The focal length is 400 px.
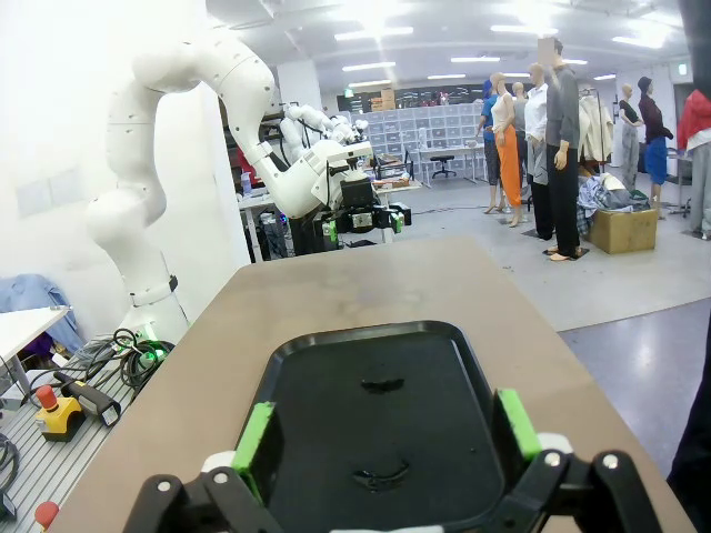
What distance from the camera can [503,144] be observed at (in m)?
3.77

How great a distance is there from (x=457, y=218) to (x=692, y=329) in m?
3.04

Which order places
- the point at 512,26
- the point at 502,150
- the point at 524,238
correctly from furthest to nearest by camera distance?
the point at 512,26, the point at 502,150, the point at 524,238

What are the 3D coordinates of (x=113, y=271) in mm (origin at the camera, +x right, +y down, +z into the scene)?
(-1314, -45, 1881)

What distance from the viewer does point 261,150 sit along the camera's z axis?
28.18 inches

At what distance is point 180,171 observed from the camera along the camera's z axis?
169.0 centimetres

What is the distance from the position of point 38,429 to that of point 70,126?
170.8 cm

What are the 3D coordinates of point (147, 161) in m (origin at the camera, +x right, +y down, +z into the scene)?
(-0.436, -0.247, 0.726)

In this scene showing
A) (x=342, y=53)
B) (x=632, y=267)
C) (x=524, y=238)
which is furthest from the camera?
(x=342, y=53)

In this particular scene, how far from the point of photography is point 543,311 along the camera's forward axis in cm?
218.2

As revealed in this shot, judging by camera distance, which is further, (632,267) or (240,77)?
(632,267)

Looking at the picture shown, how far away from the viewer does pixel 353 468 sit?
1.118ft

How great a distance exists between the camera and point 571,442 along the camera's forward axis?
0.32 m

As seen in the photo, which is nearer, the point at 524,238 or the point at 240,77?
the point at 240,77

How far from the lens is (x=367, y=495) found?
308 millimetres

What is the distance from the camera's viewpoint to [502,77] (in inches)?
145.55

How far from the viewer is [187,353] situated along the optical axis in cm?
59.2

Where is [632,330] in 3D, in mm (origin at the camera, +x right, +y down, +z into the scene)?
(1536, 281, 1830)

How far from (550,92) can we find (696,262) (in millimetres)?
1827

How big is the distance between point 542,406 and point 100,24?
2305 millimetres

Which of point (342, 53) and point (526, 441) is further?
point (342, 53)

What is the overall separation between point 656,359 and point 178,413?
6.772 ft

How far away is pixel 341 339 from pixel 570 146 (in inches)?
110.56
